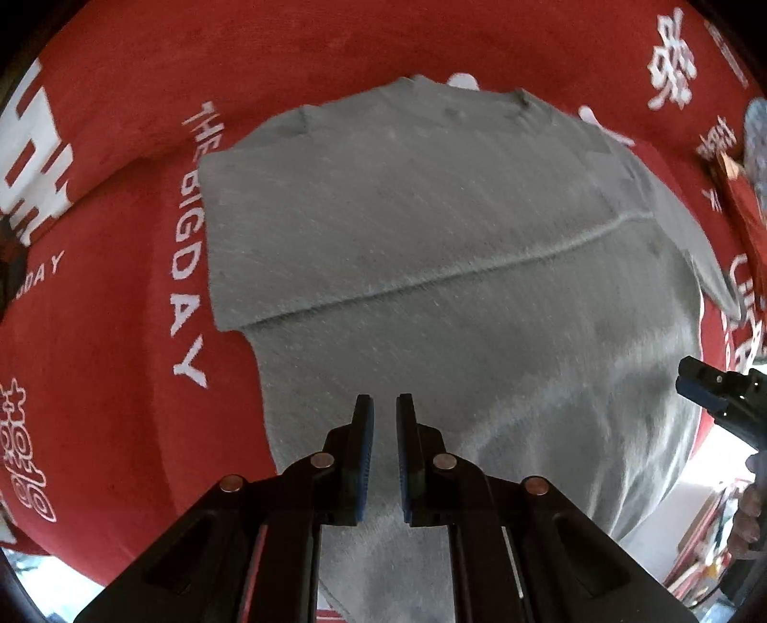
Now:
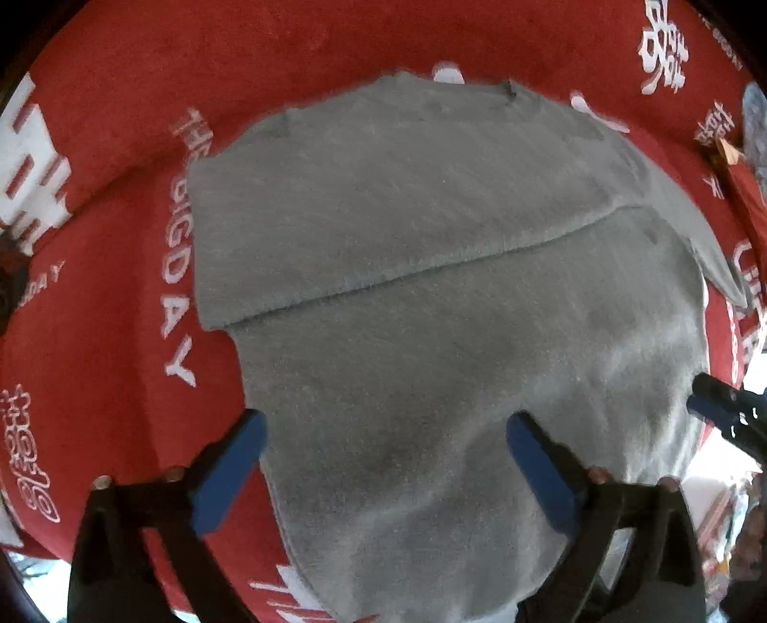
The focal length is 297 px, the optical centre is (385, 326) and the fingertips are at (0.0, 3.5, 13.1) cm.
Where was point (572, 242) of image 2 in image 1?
[582, 255]
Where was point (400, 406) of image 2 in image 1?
[420, 413]
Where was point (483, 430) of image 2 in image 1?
[497, 435]
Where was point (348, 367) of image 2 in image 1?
[370, 374]
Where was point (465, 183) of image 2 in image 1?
[483, 194]
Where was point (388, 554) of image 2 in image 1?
[400, 557]
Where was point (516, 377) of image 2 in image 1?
[529, 386]
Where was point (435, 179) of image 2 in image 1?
[455, 190]
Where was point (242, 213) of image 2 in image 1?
[263, 215]
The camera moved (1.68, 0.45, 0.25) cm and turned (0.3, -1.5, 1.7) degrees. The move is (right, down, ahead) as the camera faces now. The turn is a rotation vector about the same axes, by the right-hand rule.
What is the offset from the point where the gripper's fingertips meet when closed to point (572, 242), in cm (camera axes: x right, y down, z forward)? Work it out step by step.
Same point in image 1: (582, 255)
Lens distortion: too large to triangulate
Estimated depth ≈ 18.2 cm
Right of the camera ≈ 13.8 cm
Down from the camera ≈ -6.2 cm
Offset = (right, down, depth) - fingertips = (13.8, -6.2, 18.2) - (0.0, 3.5, 13.1) = (13.8, -9.7, 5.1) cm
Between the fingers? no
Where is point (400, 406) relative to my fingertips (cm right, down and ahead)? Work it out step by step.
Same point in image 1: (420, 413)
Lens distortion: small
Without the rotation = (420, 413) rotated by (-0.3, 1.5, -1.7) degrees = (431, 414)
Shift in x = 431 - 400 = 31 px
Pixels from centre = 431 - 385 = 46 px
Depth = (focal length · move right - pixels from centre · move ahead) / shift = (297 · 1.68 - 46 · 0.25) / 31 = (498.96 - 11.5) / 31 = 487.46 / 31 = 15.7 cm
Right of the camera ≈ 0.8 cm
Down from the camera ≈ 4.4 cm
Offset = (right, down, depth) - fingertips = (0.8, 4.4, 15.7) - (0.0, 3.5, 13.1) = (0.8, 0.9, 2.6) cm
Between the fingers? no
